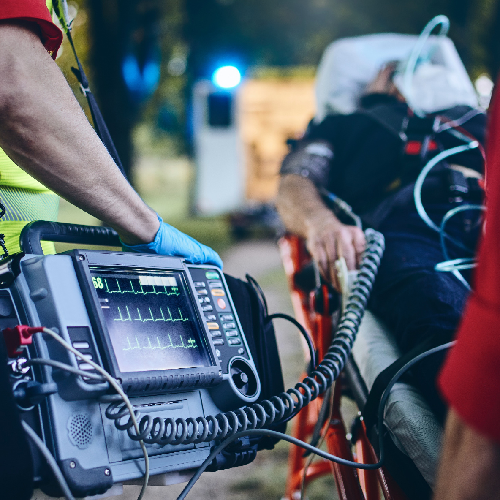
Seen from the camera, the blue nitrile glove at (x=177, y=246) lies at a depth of 0.977m.
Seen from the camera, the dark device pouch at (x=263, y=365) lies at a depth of 0.950m.
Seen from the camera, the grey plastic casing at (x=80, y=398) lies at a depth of 0.768m.
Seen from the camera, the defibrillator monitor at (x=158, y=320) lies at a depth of 0.872m.
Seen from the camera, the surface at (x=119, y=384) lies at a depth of 0.780m.
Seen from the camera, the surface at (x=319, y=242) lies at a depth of 1.288m.
